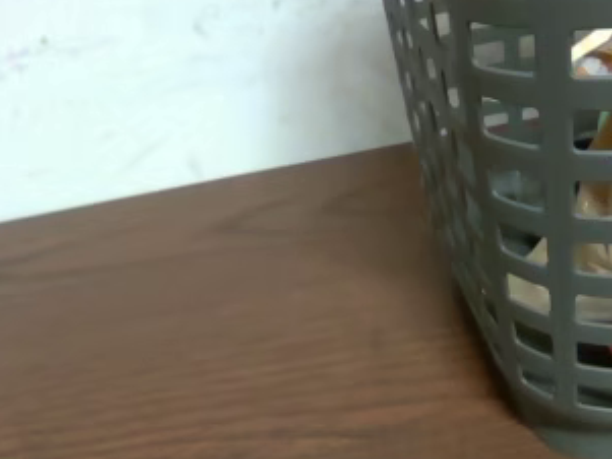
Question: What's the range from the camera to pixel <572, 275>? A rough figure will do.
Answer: Roughly 0.21 m from the viewpoint.

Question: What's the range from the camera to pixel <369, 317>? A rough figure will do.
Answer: Roughly 0.39 m from the viewpoint.

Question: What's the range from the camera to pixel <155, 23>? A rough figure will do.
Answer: Roughly 0.55 m from the viewpoint.

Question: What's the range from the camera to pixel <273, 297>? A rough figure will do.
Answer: Roughly 0.43 m from the viewpoint.

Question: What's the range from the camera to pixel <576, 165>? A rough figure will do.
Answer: Roughly 0.18 m from the viewpoint.

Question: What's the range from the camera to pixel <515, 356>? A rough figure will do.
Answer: Roughly 0.26 m from the viewpoint.

